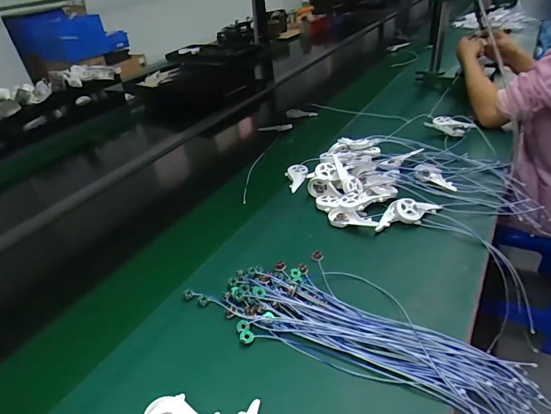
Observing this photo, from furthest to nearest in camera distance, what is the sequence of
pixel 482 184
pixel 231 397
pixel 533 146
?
pixel 533 146
pixel 482 184
pixel 231 397

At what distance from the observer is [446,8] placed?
1.020 m

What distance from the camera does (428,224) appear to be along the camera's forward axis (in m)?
0.613

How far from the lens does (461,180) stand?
0.710 meters

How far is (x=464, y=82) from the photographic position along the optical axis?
3.078 ft

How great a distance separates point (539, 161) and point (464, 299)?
2.039 ft

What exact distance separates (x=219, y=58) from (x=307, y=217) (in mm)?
1426

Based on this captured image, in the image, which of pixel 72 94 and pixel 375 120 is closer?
pixel 375 120

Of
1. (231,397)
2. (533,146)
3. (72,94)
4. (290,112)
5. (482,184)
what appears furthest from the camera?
(72,94)

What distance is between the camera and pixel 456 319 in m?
0.452

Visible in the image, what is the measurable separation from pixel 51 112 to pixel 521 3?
2182 mm

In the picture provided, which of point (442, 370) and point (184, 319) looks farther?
point (184, 319)

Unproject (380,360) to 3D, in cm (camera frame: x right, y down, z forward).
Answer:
(12.1, 17.5, 41.6)

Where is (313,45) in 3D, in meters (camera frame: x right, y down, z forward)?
(0.219, -0.930, 2.090)

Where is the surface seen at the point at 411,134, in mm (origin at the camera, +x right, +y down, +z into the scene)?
(329, -175, 880)

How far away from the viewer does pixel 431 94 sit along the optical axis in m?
1.088

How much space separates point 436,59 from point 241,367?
1053 millimetres

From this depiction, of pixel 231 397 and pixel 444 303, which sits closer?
pixel 231 397

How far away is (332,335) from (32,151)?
1.191 meters

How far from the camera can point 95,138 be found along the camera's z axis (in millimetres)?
1347

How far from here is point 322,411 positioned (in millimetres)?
374

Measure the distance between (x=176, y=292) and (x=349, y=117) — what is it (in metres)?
0.702

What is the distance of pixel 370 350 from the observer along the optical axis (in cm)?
42.7
